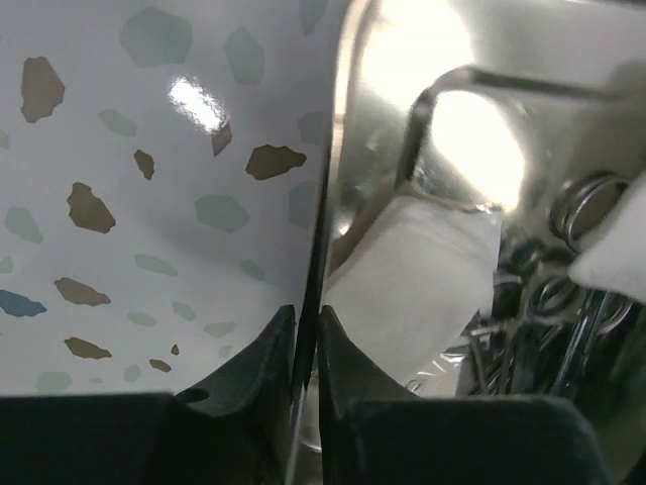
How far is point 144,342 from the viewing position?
0.564 feet

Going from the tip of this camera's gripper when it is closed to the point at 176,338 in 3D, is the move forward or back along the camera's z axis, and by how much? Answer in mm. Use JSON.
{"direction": "forward", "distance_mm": 24}

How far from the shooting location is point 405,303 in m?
0.149

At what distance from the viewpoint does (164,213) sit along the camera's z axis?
143 mm

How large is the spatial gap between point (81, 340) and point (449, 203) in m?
0.164

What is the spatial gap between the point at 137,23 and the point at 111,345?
0.424 feet

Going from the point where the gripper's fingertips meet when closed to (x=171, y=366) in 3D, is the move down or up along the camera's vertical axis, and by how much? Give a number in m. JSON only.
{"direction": "down", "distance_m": 0.031}

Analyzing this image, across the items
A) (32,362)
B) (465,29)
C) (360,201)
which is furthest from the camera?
(32,362)

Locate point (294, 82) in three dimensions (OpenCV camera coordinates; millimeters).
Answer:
(-11, -52, 125)

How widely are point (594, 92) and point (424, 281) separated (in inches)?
3.38

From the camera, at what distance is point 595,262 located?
0.144 meters

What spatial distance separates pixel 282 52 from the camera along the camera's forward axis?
12.0 cm

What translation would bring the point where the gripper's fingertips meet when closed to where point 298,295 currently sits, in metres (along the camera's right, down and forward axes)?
(-0.005, -0.004, 0.017)

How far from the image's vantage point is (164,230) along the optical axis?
147 mm

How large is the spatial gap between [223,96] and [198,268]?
0.067 metres

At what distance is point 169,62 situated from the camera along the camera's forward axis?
0.391ft

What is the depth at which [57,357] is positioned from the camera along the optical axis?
17.3 cm

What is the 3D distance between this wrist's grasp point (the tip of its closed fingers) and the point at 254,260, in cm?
2.9

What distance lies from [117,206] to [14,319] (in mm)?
74

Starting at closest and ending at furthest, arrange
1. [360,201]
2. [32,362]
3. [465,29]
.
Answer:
[465,29], [360,201], [32,362]

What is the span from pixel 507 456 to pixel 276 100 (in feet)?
0.392

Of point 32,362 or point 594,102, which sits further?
point 32,362

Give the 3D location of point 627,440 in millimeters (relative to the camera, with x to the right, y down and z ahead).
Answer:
(148, 97, 194)

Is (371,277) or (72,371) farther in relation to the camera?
(72,371)

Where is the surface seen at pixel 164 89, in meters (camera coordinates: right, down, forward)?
(-0.052, -0.049, 0.123)

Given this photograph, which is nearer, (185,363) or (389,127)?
(389,127)

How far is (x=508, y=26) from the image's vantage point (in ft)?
0.396
